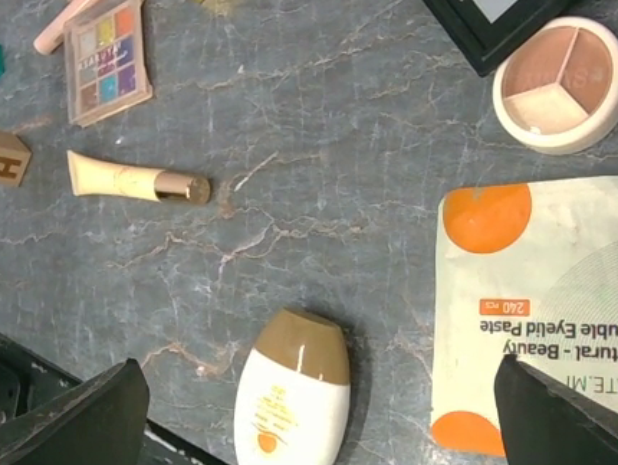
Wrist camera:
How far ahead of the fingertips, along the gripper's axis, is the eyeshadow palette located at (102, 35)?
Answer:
12.2 inches
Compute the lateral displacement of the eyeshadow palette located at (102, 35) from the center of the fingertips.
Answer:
left by 5.7 inches
